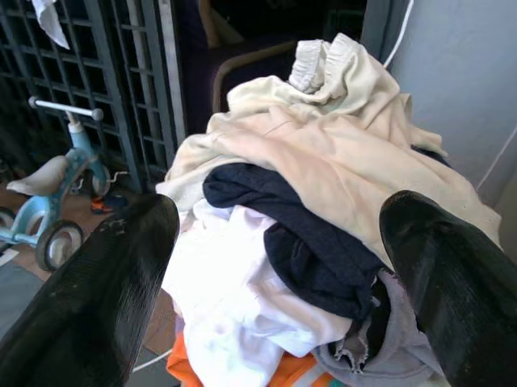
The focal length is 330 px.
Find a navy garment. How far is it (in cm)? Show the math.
Location: (324, 264)
Opposite edges: (212, 172), (369, 302)
Size in pixels = sqrt((369 - 212)**2 + (302 - 172)**2) = 204 px
True size ~ 15.5 cm
Depth = focal length * true size / size in pixels = 330 * 15.5 / 204 = 25.1 cm
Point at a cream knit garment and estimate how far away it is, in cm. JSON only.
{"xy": [338, 141], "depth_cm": 26.2}
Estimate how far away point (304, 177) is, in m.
0.245
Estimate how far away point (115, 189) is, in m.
1.289
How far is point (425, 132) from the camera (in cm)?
31.0
